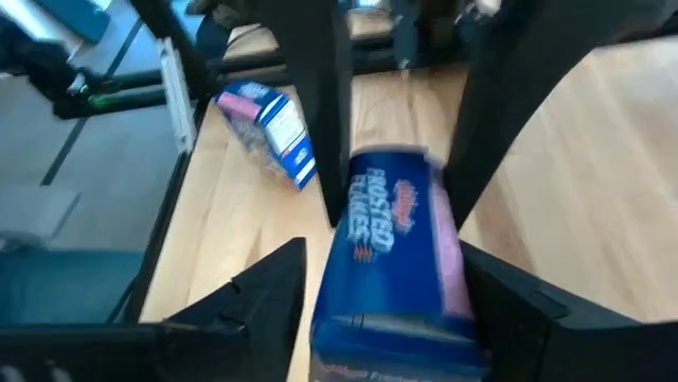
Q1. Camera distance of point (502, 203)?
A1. I'd estimate 364 millimetres.

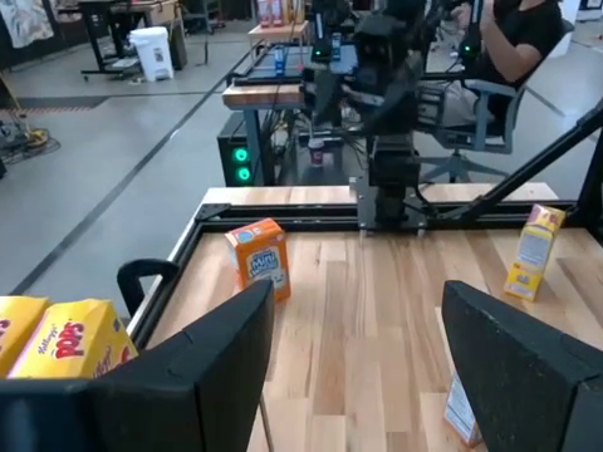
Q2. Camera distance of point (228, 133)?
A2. I'd estimate 2340 millimetres.

